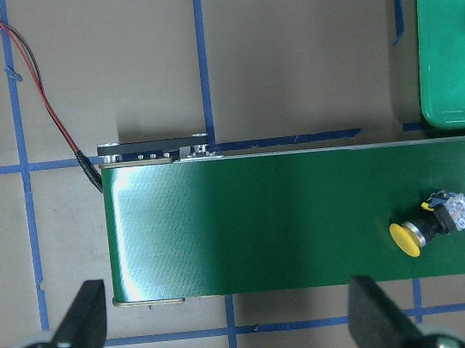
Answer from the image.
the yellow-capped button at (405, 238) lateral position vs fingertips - right: 21 centimeters
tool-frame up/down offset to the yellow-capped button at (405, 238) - down: 7 centimeters
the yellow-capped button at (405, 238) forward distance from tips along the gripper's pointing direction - 25 centimeters
